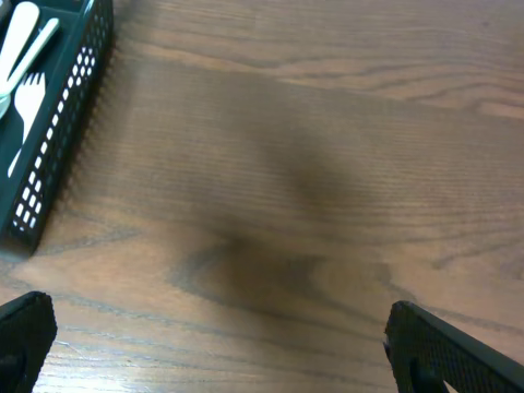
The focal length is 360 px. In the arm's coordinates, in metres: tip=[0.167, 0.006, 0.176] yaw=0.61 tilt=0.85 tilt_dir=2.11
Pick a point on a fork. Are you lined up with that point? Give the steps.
Fork: pixel (30, 94)
Going straight down, the gripper lands at: (196, 342)
Error right in the image ≈ -0.159 m
Error up in the image ≈ 0.207 m
Image right, in the arm's axes = (cos(yaw), sin(yaw)) = (cos(0.61), sin(0.61)) = (0.820, 0.573)
Image up, in the arm's axes = (-sin(yaw), cos(yaw)) = (-0.573, 0.820)
Move = error right × image right + error up × image up = -0.159 × (0.820, 0.573) + 0.207 × (-0.573, 0.820) = (-0.249, 0.079) m
Target = tip + move = (0.167, 0.006) + (-0.249, 0.079) = (-0.082, 0.085) m
Distance to move = √((-0.249)² + 0.079²) = 0.261 m
Lined up (within 0.02 m)? 0.261 ≥ 0.02, so no
